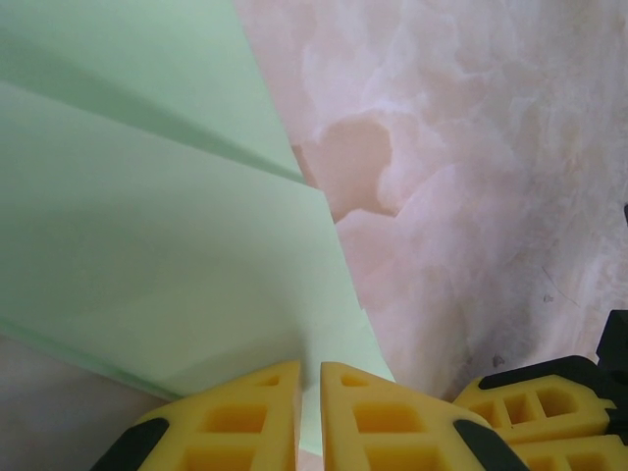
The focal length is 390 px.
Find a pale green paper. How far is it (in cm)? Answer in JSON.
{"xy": [171, 267], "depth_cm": 7.3}
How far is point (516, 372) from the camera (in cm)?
13.2
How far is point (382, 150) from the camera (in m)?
0.104
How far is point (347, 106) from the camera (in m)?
0.094
